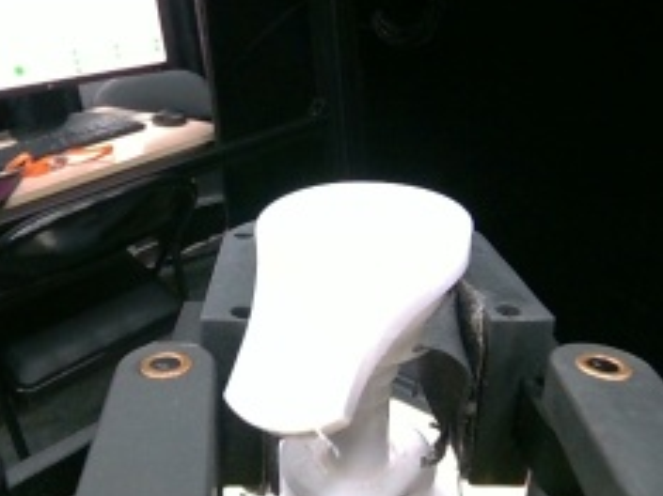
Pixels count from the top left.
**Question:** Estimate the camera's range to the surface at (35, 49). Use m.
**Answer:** Roughly 1.370 metres.

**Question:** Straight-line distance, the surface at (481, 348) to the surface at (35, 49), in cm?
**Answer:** About 154.2 centimetres, straight-line.

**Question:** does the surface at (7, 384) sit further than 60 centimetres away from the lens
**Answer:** Yep.

